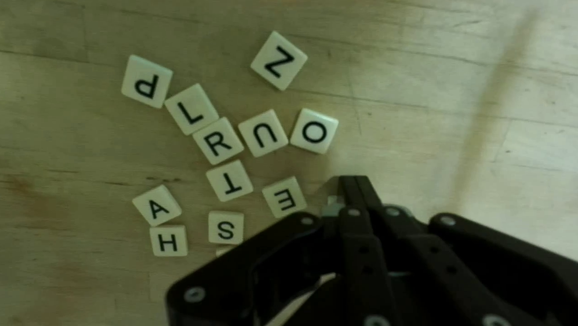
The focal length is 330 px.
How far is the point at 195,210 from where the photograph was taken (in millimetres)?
181

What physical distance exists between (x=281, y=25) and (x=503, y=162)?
12.9cm

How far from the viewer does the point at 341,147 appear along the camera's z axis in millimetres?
167

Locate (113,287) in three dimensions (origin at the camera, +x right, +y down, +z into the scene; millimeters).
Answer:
(-106, 75, 202)

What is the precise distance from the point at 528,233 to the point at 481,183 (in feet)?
0.15

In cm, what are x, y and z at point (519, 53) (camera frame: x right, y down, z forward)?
(10.3, -4.9, 14.9)

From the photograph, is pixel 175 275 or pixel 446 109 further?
pixel 175 275

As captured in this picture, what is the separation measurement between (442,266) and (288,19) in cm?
11.2

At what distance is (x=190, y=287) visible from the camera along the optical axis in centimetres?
8.8

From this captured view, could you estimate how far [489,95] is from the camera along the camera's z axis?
15.6 centimetres

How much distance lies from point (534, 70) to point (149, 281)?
0.757 ft

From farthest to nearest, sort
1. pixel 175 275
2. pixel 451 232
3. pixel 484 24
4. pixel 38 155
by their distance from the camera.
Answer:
pixel 175 275, pixel 38 155, pixel 484 24, pixel 451 232

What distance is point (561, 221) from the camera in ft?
0.60

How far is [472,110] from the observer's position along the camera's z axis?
159 millimetres

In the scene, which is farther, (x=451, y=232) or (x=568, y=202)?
(x=568, y=202)

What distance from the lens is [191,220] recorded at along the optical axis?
7.23 inches

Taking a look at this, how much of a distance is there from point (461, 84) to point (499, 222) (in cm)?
8.4

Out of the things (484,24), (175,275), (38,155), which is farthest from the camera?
(175,275)

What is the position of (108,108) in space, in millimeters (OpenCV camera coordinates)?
(-85, -26, 159)

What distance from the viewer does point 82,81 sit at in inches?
6.07

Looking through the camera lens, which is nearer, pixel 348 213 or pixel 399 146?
pixel 348 213

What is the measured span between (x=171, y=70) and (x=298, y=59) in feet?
0.19

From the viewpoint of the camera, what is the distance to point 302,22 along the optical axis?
0.473 ft
